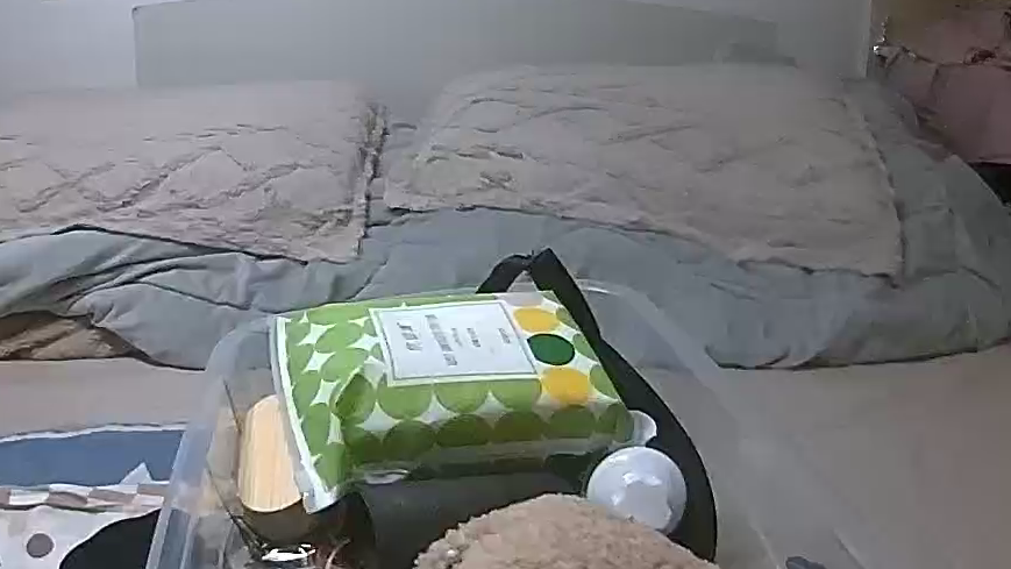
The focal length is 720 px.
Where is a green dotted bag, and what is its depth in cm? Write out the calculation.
Pixel: (412, 381)
Opposite edges: (288, 414), (592, 351)
Span in pixels = sqrt((592 - 288)**2 + (414 - 351)**2) = 310 px
True span ~ 16.0 cm
Depth = focal length * true span / span in pixels = 720 * 16.0 / 310 = 37.2 cm
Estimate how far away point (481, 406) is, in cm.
34.0
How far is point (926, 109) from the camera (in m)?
1.001
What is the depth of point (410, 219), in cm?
83.8
